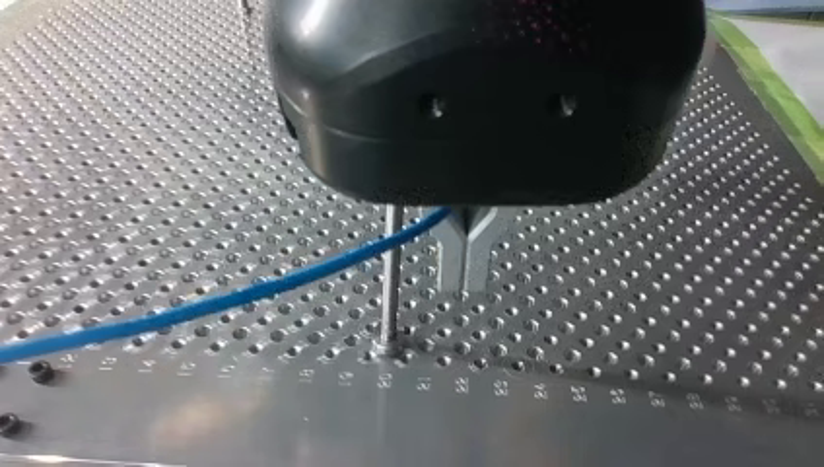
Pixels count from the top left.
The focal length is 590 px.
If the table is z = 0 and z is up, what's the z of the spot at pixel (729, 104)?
Roughly 0.0 in
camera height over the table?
Roughly 9.7 in
